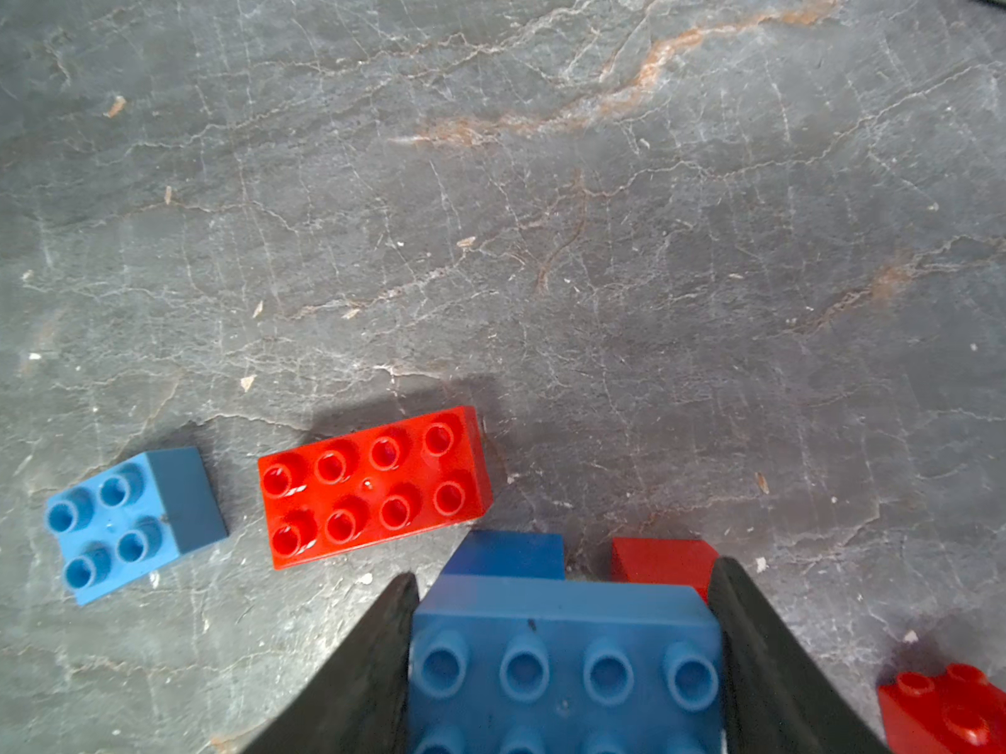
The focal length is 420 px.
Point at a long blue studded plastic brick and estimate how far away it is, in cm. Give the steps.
Position in the image: (551, 667)
Edge pixels: (412, 664), (721, 664)
Apparent span = 721 - 412 = 309 px
Physical span: about 5.7 cm
Distance from the camera = focal length * physical span / apparent span = 420 * 5.7 / 309 = 7.7 cm
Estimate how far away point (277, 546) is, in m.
0.121
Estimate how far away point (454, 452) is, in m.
0.126
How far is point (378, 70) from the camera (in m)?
0.156
